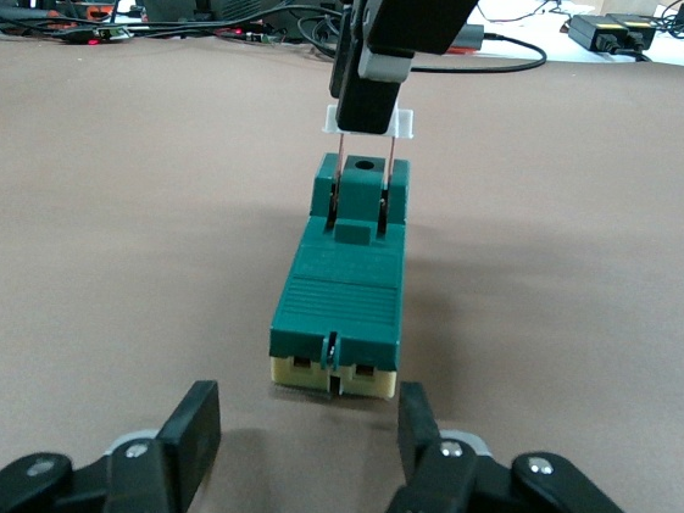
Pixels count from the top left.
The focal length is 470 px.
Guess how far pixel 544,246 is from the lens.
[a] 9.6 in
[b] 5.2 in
a
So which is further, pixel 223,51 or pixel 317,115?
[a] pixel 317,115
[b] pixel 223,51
b
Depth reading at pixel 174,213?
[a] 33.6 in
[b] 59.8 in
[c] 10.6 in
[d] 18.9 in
c
